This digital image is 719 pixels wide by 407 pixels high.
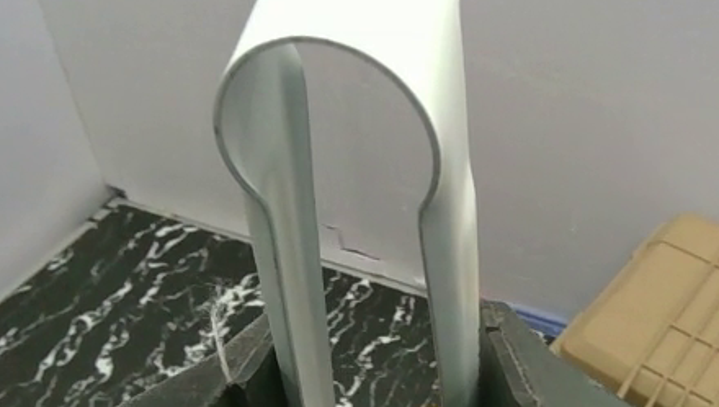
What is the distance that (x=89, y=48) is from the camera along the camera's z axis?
90.0 centimetres

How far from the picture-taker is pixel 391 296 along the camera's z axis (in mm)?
836

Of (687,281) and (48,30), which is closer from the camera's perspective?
(687,281)

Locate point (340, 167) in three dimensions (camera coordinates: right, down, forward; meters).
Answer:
(-0.019, -0.041, 0.836)

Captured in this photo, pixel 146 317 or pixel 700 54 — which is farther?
pixel 146 317

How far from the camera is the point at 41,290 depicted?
877 mm

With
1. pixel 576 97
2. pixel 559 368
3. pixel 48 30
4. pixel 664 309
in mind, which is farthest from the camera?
pixel 48 30

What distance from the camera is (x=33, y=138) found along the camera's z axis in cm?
92.4

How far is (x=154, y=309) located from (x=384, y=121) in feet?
1.133

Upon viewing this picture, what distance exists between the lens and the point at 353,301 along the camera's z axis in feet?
2.732

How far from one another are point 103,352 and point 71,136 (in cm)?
32.6

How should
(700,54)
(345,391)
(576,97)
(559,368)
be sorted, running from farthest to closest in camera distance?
(345,391) → (576,97) → (700,54) → (559,368)

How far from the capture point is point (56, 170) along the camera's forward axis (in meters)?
0.968

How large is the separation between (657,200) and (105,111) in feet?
2.266

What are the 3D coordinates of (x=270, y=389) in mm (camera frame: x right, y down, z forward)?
(-15, 31, 120)

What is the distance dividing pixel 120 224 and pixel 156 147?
0.114 metres

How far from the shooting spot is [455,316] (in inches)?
4.25

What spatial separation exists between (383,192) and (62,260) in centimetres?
41.6

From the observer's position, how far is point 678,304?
0.511 metres

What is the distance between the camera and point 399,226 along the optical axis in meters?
0.842

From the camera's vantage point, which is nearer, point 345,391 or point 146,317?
point 345,391

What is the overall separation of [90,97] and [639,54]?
0.683 metres

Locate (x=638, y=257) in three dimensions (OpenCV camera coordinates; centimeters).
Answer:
(23.4, 4.5, 57.2)
